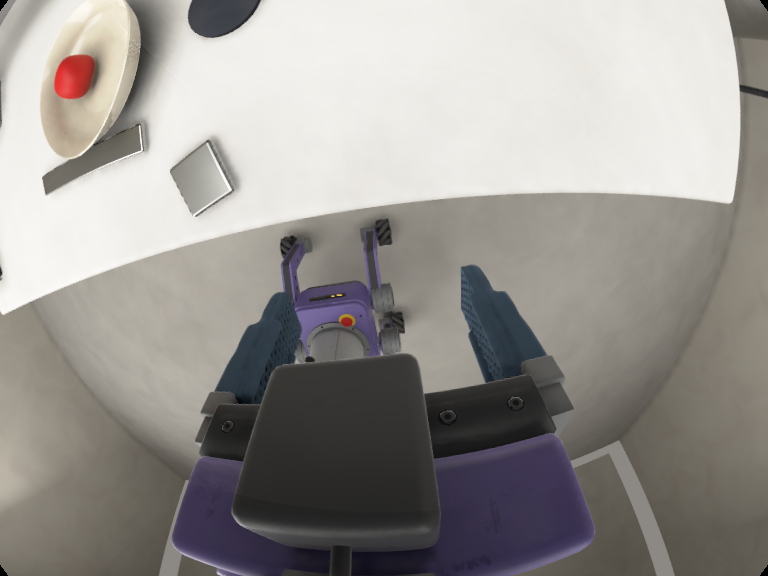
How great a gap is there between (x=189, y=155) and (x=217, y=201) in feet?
0.17

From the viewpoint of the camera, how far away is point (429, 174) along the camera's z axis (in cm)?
21.5

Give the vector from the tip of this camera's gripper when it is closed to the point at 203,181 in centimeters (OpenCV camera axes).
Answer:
(-15.0, -9.8, 4.1)

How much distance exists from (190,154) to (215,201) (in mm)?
49

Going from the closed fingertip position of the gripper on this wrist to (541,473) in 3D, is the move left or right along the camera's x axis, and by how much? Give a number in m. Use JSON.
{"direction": "right", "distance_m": 0.037}

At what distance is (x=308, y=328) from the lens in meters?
0.83

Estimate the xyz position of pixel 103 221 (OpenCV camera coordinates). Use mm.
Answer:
(-328, -78, 212)

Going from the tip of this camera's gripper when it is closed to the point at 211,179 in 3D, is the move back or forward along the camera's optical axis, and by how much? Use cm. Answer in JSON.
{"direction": "forward", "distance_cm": 4.1}

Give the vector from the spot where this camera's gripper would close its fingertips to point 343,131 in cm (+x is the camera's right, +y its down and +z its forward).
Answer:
(-2.7, -12.7, 3.7)

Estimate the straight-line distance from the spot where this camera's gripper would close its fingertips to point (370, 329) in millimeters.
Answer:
690

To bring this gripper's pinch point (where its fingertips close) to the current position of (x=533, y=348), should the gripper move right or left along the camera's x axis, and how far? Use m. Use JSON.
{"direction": "right", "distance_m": 0.056}

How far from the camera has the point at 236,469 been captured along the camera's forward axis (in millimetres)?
54

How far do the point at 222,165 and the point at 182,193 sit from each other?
0.05 m

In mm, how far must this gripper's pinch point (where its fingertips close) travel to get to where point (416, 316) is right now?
1169

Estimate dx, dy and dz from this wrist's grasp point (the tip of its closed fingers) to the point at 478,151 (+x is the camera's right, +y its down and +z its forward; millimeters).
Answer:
(81, -117, 46)

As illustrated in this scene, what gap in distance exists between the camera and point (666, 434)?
174.1cm

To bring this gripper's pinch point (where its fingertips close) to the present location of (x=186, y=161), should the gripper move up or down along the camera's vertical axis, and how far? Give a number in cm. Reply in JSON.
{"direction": "up", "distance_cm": 11.5}

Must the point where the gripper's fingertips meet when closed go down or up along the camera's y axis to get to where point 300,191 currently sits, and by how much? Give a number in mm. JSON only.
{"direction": "up", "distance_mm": 86}

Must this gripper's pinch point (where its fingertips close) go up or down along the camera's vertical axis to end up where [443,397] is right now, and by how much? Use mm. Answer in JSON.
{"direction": "down", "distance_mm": 22}

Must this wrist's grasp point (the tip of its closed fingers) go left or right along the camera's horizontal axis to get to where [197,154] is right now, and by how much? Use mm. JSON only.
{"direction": "left", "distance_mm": 152}
